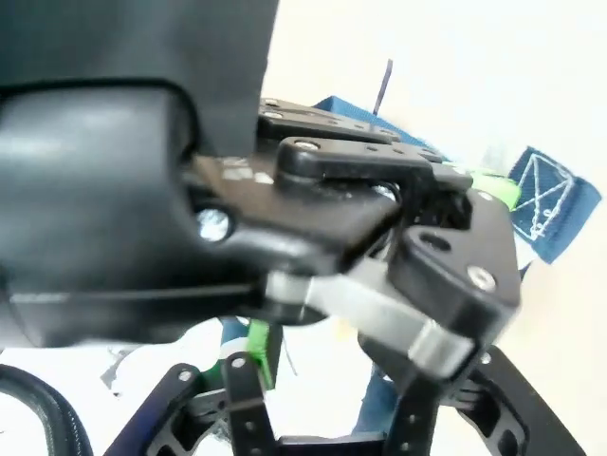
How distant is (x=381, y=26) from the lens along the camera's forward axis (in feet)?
1.07

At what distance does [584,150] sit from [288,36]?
36.4cm

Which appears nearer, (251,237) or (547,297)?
(251,237)

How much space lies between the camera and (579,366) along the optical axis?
0.865 feet

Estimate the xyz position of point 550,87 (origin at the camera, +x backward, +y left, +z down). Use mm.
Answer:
(-245, -241, -144)

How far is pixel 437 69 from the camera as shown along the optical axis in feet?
1.00

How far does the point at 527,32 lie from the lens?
24.3 cm

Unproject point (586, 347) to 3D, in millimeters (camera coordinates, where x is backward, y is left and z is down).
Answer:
(-259, -302, 114)

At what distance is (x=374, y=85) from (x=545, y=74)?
0.19m

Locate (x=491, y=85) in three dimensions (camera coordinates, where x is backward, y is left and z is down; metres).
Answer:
(-0.279, -0.189, -0.150)

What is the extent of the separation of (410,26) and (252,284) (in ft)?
1.18

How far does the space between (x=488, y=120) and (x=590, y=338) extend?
9.87 inches

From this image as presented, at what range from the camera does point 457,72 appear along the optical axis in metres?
0.29

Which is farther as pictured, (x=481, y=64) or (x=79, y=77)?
(x=481, y=64)

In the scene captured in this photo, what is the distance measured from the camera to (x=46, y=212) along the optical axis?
51 millimetres

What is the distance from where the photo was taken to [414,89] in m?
0.32

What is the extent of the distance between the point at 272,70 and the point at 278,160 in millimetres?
384

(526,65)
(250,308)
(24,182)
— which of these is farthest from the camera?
(526,65)

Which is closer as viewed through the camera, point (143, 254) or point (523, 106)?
point (143, 254)

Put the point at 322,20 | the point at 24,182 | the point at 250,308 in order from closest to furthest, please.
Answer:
1. the point at 24,182
2. the point at 250,308
3. the point at 322,20

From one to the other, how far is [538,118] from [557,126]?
0.02 metres

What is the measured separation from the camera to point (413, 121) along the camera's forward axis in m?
0.33

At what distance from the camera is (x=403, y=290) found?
6.7 centimetres
